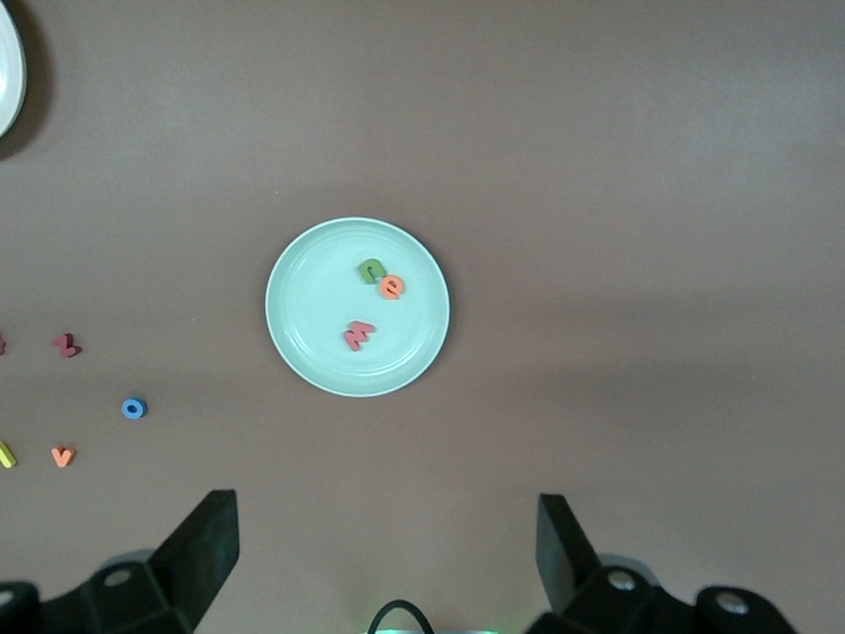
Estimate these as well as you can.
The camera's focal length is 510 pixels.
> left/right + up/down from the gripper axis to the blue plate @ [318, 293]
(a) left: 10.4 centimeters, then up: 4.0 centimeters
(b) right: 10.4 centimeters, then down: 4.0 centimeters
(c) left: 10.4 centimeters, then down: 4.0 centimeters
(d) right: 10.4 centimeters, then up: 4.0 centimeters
a
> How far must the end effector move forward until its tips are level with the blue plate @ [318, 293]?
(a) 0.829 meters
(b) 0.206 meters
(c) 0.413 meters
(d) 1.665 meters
c
